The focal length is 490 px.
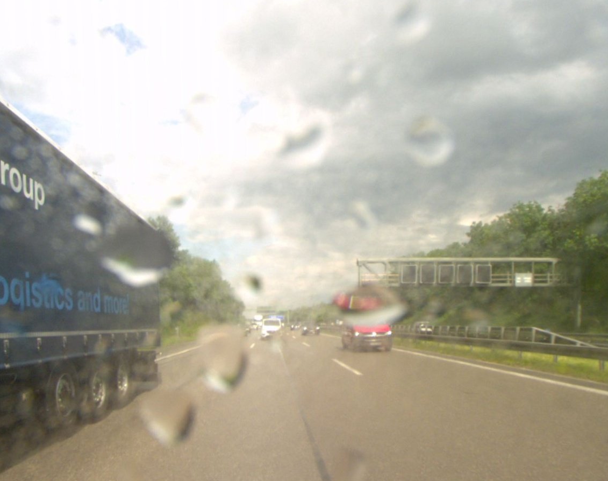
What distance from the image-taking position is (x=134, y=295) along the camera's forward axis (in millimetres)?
9708

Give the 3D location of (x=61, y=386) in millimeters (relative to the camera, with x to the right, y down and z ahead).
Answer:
(-3219, 1894, 5992)

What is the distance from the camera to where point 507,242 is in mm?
70909

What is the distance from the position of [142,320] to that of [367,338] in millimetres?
16094

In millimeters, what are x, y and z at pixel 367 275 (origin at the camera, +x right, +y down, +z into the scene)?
(6228, 3762, 50883)

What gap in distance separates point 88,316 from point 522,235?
69.9 metres

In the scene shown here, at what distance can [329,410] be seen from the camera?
28.7 ft

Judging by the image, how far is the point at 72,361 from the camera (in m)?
6.32

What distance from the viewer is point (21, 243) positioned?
5.37 metres

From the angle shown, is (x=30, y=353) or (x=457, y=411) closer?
(x=30, y=353)

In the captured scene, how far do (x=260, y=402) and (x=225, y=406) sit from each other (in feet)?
3.03

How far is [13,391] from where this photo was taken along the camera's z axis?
5.34m

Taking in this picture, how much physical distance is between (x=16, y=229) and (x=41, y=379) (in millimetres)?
1915

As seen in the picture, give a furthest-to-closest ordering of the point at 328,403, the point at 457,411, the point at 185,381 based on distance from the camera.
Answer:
the point at 185,381, the point at 328,403, the point at 457,411

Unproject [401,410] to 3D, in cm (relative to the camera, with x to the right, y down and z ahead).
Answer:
(176, 311, 872)

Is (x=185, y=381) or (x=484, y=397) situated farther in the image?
(x=185, y=381)

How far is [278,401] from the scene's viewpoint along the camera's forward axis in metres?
9.97

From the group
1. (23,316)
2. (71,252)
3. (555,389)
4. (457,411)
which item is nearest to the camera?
(23,316)

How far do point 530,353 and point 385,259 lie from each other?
120 ft

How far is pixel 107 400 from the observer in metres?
7.80

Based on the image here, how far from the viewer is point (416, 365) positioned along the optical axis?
16902 millimetres

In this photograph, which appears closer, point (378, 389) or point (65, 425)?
point (65, 425)

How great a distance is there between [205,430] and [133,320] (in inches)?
129
